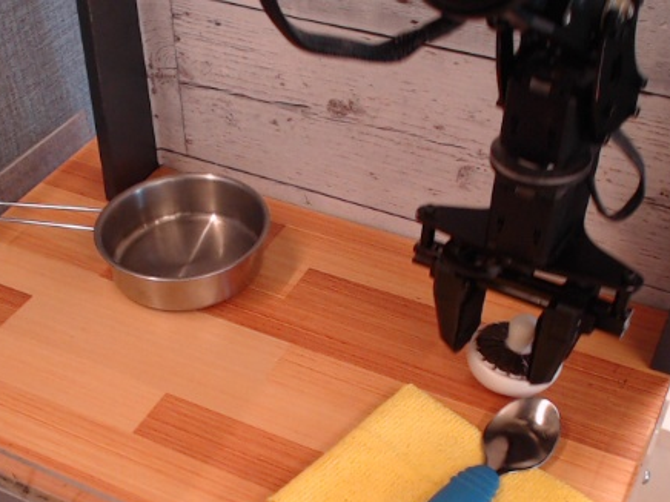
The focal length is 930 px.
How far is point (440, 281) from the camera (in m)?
0.43
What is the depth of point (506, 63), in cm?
35.8
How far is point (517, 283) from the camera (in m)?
0.42
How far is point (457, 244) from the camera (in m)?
0.42
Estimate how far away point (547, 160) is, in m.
0.36
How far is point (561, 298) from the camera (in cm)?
40.7
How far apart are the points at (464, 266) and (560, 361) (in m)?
0.06
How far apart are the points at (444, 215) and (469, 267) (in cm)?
2.6
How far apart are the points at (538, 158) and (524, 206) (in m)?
0.02
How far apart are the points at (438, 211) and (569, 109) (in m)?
0.09
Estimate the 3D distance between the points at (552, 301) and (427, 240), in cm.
6.4
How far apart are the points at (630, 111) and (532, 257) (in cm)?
6.8
